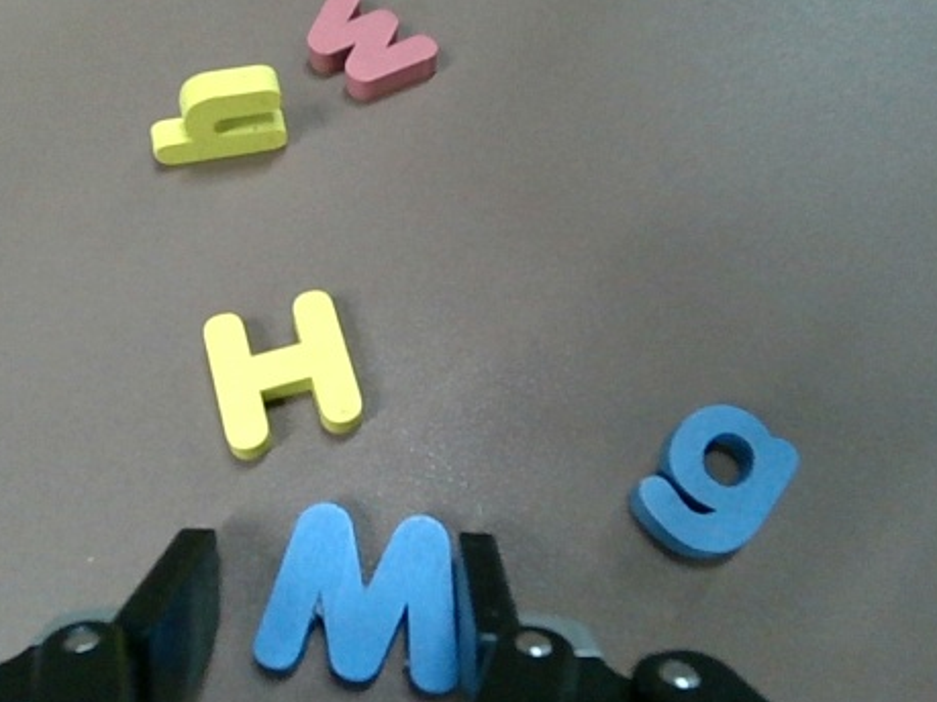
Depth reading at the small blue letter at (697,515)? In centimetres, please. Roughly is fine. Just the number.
16

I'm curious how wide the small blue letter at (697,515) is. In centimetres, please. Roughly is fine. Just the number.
2

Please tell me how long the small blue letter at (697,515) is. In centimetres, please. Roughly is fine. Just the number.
3

